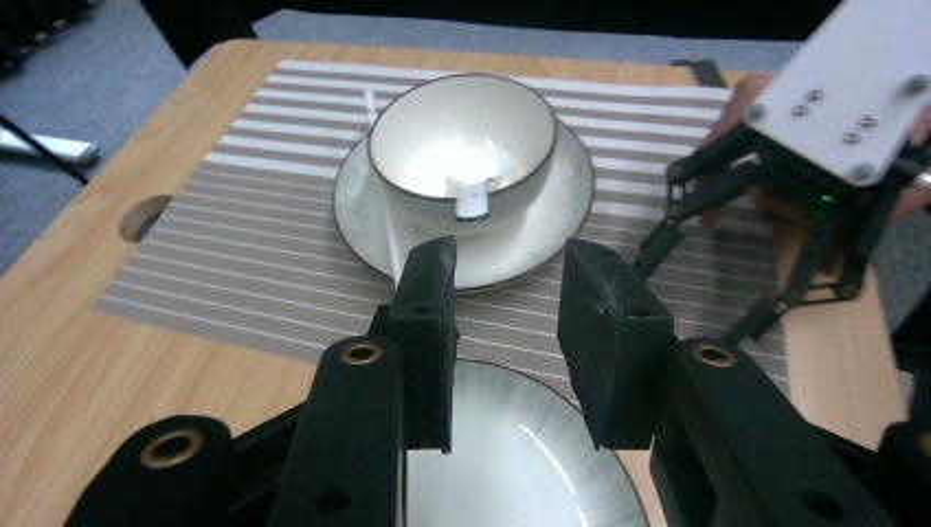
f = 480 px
Q: The white bowl: how wide?
A: 11 cm.
Q: Given the striped placemat and the plate, return the one farther from the camera.
A: The striped placemat.
Q: Need depth of the saucer from the camera.
A: 32 cm.
